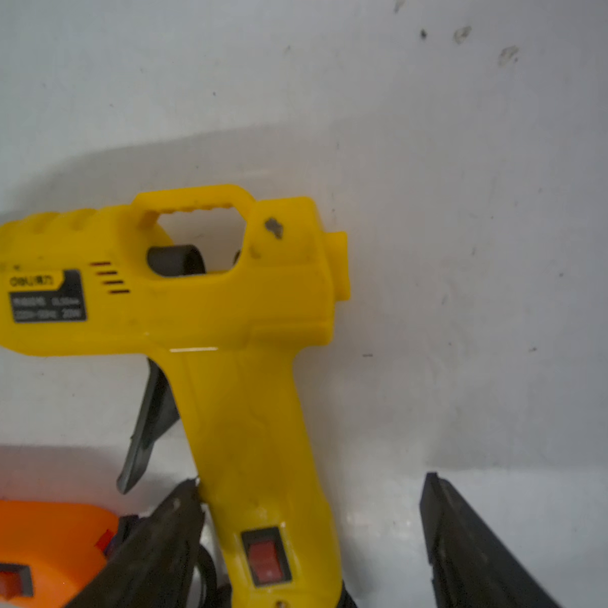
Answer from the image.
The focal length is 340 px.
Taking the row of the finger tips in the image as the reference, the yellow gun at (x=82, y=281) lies above it.
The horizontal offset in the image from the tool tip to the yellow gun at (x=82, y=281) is 5 cm left.
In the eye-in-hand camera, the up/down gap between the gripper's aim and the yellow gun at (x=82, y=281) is 6 cm up.
